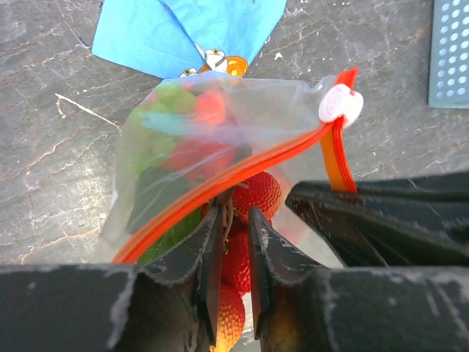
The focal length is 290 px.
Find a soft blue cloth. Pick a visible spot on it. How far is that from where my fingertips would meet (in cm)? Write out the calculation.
Where the fingertips would meet: at (234, 212), depth ≈ 14.9 cm
Soft blue cloth: at (145, 36), depth ≈ 30.8 cm
Ahead = object depth − fingertip depth = 30.8 − 14.9 = 15.9 cm
Right of the fingertips ≈ -9.9 cm
Down from the fingertips ≈ -17.0 cm
Distance = √(ahead² + right² + down²) = √(15.9² + (-9.9)² + (-17.0)²) = 25.3 cm
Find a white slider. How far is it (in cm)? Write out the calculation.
Position in the image: (339, 102)
Edge pixels: (324, 97), (357, 117)
Span in pixels = √((357 − 324)² + (117 − 97)²) = 39 px
Real span ≈ 1.5 cm
Depth = focal length × real span ÷ span in pixels = 290 × 1.5 ÷ 39 = 11.2 cm
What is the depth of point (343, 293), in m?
0.031
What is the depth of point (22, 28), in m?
0.278
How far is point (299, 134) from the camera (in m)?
0.119
